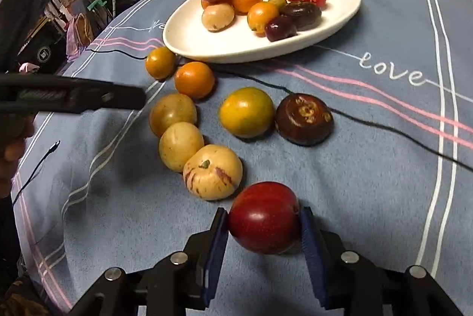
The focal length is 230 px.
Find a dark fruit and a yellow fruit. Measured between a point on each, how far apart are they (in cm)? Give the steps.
Dark fruit: pixel (302, 119), depth ≈ 15.9 cm
Yellow fruit: pixel (246, 113), depth ≈ 16.0 cm
Offset in the image plane ≈ 4.0 cm
Depth offset = 16.0 - 15.9 = 0.1 cm
Distance = √(offset in the image plane² + depth offset²) = √(4.0² + 0.1²) = 4.0 cm
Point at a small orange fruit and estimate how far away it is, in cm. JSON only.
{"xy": [194, 78], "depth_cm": 19.7}
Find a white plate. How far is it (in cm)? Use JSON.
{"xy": [185, 37], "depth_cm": 26.6}
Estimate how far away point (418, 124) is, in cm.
15.2
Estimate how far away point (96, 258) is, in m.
0.157
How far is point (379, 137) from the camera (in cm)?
15.6
